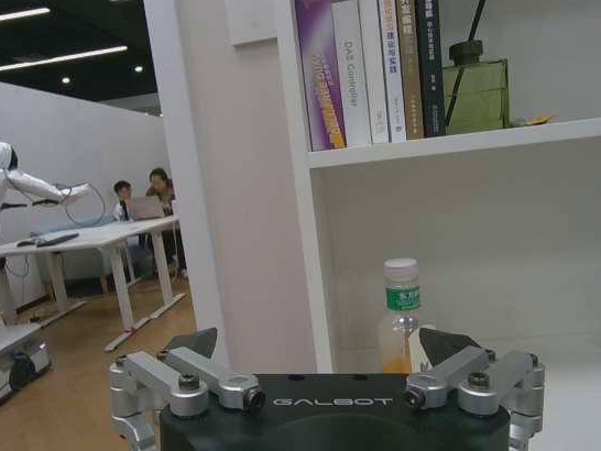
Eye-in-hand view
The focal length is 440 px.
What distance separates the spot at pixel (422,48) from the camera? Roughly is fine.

The spot at pixel (422,48) sits about 50 cm away.

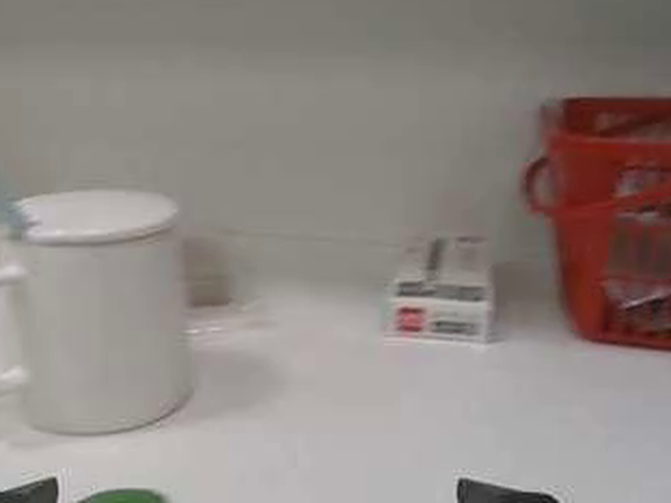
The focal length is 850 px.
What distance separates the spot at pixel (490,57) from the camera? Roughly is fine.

The spot at pixel (490,57) sits about 62 cm away.

